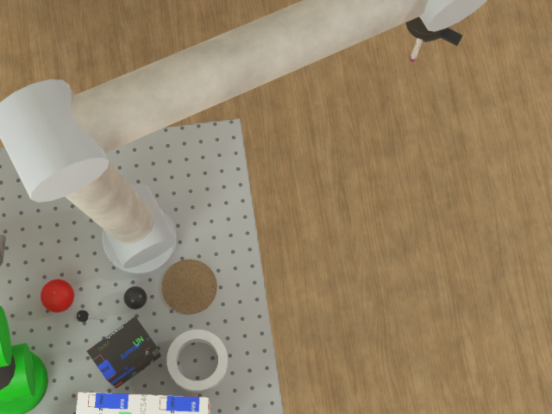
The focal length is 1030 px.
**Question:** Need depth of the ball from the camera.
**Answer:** 189 centimeters

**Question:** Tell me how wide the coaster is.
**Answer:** 10 centimeters

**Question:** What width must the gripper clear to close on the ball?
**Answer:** 4 centimeters

